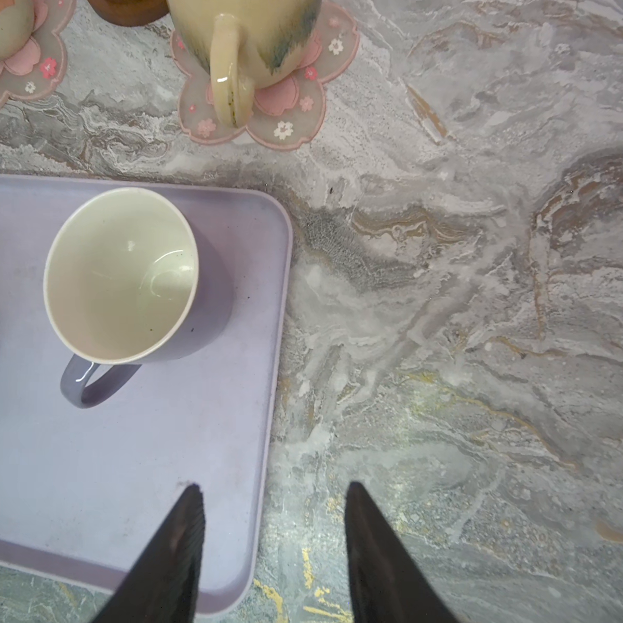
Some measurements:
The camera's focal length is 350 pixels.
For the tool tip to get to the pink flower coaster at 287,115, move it two centimetres to the right, nine centimetres up and twenty-four centimetres forward.
